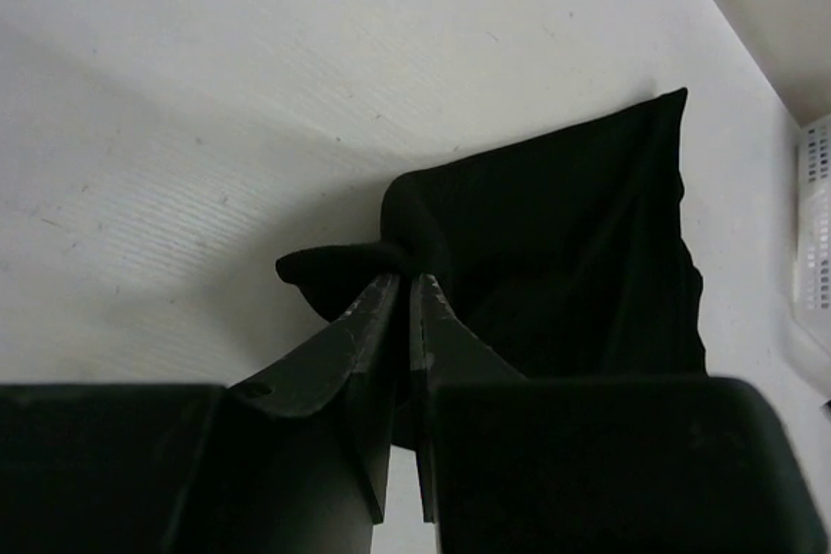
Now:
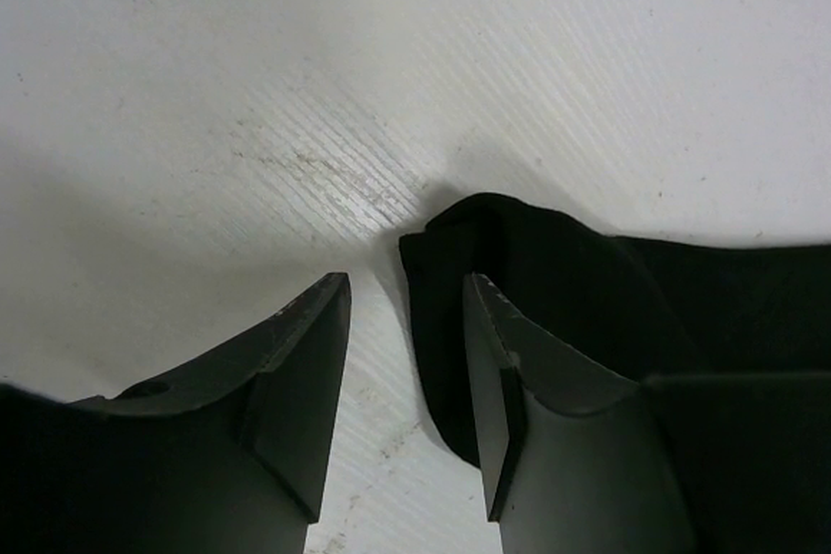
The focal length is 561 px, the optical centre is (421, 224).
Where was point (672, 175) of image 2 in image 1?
[344, 120]
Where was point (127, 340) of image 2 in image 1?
out of view
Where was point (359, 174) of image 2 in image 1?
[8, 194]
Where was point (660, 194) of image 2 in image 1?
[338, 138]
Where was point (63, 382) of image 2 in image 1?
out of view
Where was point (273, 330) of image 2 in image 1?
on the gripper
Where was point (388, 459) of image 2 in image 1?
hidden
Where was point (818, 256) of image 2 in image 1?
[520, 151]
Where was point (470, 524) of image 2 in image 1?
hidden
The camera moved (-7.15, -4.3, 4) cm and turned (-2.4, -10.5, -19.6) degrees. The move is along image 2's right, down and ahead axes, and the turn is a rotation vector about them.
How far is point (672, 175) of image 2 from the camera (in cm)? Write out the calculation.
Same point in image 1: (344, 120)
Lens distortion: small
With the camera's turn undone = (344, 120) rotated by (2.4, 10.5, 19.6) degrees = (489, 94)
Disparity in x = 489 − 672 = -183 px
Pixels from centre = 489 − 421 = 68 px
Depth = (focal length × move right − pixels from centre × move ahead) / disparity = (561 × (-7.15) − 68 × 4) / (-183) = (-4011.15 − 272) / (-183) = -4283.15 / (-183) = 23.4 cm
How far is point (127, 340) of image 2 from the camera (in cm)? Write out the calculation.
Same point in image 1: out of view, so can't triangulate
Depth by eye ≈ 13.8 cm
